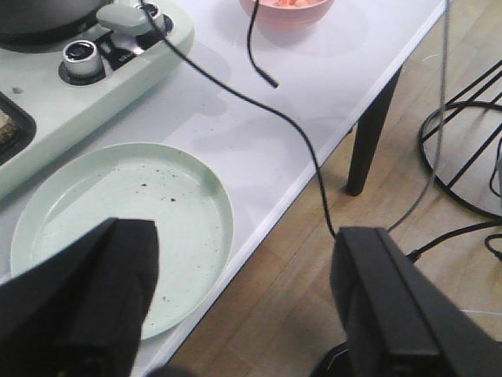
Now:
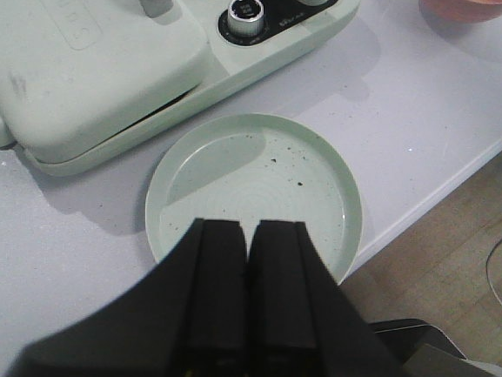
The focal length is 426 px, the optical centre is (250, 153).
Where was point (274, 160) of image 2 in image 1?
[144, 185]
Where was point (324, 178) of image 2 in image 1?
[196, 188]
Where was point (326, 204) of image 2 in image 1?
[201, 211]
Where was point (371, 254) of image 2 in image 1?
[254, 246]
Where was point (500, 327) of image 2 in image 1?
hidden
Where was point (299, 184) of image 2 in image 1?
[172, 200]
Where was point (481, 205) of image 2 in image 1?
[401, 202]
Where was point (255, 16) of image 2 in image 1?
[89, 55]
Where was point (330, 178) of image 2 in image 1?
[201, 187]
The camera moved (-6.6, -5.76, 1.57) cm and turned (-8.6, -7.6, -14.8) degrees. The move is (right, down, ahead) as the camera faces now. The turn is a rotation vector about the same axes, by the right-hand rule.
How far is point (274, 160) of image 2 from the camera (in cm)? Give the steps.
Same point in image 1: (144, 185)
Lens distortion: small
Without the rotation = (144, 185) rotated by (8.6, 7.6, 14.8) degrees = (205, 101)
Parallax in x = 205 - 274 = -69 px
Pixels from centre = 205 - 250 = -45 px
Depth = (focal length * move right - pixels from centre * move ahead) / parallax = (426 * (-6.6) - (-45) * 1.57) / (-69) = (-2811.6 - (-70.65)) / (-69) = -2740.95 / (-69) = 39.7 cm
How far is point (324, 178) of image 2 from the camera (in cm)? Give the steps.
Same point in image 1: (196, 188)
Lens distortion: small
Without the rotation = (196, 188) rotated by (8.6, 7.6, 14.8) degrees = (253, 117)
Parallax in x = 253 - 324 = -71 px
Pixels from centre = 253 - 250 = 3 px
Depth = (focal length * move right - pixels from centre * move ahead) / parallax = (426 * (-6.6) - 3 * 1.57) / (-71) = (-2811.6 - 4.71) / (-71) = -2816.31 / (-71) = 39.7 cm
